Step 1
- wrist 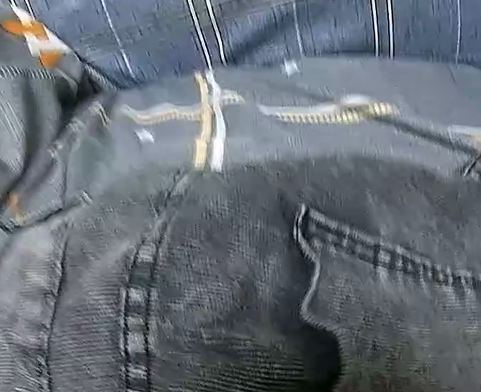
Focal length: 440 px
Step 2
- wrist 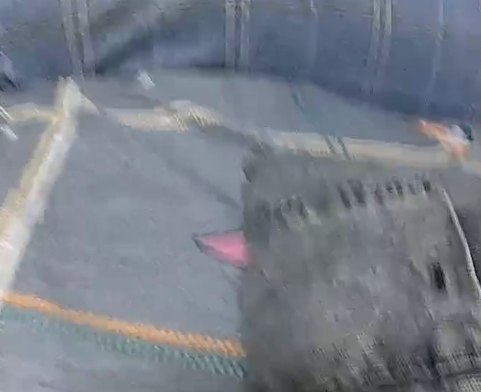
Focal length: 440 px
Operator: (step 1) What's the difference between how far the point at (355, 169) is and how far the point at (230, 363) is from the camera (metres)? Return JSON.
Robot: {"value_m": 0.049}
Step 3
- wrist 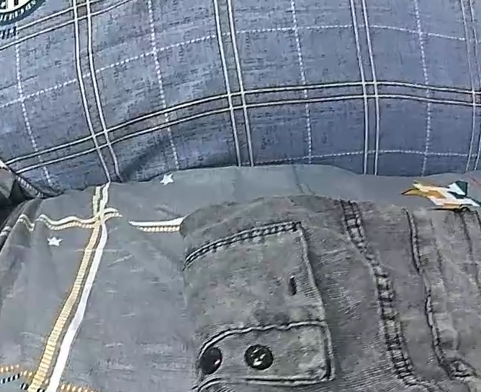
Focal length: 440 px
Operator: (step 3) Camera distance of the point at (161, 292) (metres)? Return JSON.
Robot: {"value_m": 0.329}
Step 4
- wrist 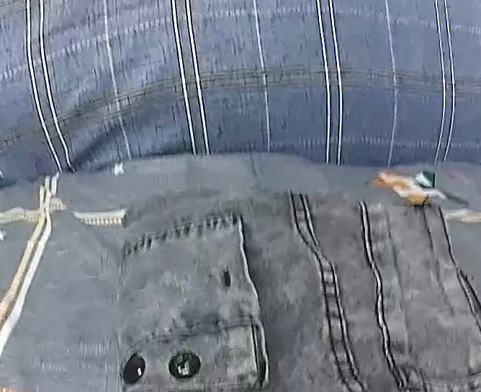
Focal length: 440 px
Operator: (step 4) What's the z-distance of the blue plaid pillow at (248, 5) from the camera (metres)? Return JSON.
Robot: {"value_m": 0.465}
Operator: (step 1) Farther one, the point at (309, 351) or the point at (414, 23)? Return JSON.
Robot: {"value": "point at (414, 23)"}
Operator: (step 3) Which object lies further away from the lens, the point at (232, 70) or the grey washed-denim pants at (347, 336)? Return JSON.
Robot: {"value": "point at (232, 70)"}
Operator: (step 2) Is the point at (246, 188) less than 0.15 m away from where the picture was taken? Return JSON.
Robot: {"value": false}
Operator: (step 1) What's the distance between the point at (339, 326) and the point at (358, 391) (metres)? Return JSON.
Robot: {"value_m": 0.021}
